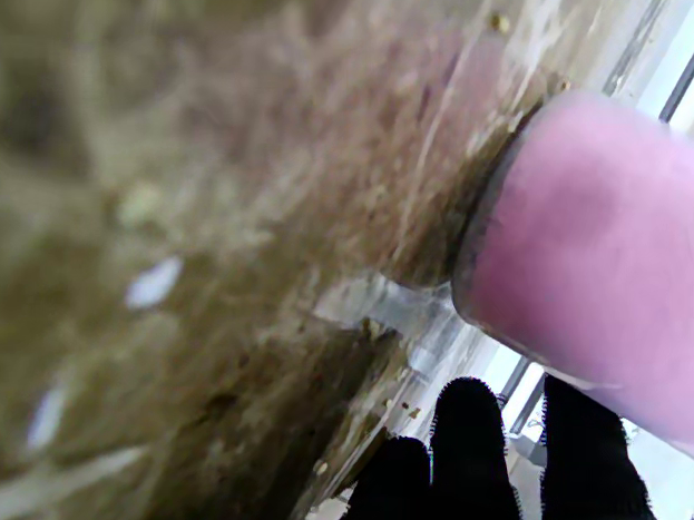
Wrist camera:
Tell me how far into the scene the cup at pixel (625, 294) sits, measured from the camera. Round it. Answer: 4 inches.
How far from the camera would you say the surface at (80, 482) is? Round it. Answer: 2 inches.
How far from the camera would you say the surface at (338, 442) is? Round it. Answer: 5 inches.
